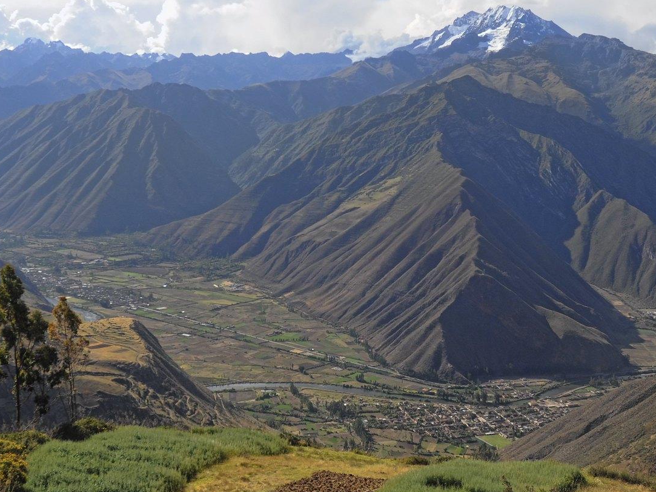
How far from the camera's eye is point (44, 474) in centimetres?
3230

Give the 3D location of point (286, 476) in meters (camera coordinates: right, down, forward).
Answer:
(-2.43, 13.11, 39.27)

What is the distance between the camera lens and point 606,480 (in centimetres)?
3960

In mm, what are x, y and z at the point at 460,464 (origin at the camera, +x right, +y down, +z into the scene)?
(7381, 12381, 39783)

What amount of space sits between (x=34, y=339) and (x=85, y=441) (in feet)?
41.4

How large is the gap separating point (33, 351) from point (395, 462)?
27.7 m

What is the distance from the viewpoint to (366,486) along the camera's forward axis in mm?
37175

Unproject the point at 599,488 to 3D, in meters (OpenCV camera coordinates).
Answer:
(14.23, 12.82, 37.58)

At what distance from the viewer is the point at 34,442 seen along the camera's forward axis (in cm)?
3995

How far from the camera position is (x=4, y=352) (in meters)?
48.1

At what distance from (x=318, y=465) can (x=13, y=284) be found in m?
24.9

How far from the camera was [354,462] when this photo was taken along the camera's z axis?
4528 centimetres

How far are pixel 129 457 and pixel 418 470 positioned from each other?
15699 millimetres

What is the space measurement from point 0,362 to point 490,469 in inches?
1356

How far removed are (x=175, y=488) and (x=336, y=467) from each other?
37.5 feet

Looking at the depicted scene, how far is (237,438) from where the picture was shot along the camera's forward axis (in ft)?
155

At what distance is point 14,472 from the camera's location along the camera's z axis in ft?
100

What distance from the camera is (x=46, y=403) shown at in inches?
2040
